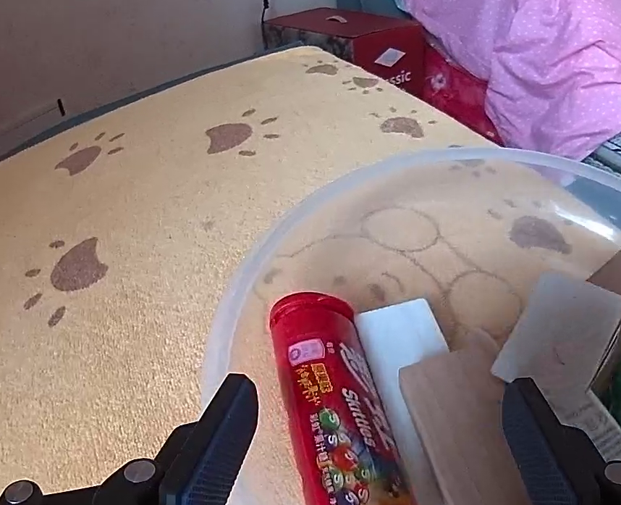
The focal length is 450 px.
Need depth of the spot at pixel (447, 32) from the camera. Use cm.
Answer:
116.3 centimeters
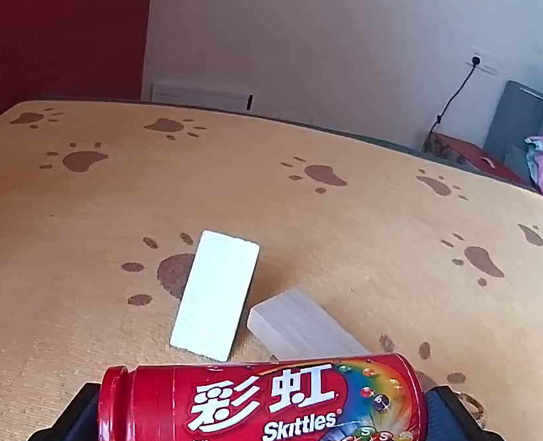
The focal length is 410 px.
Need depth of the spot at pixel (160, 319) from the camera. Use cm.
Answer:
19.5 centimeters
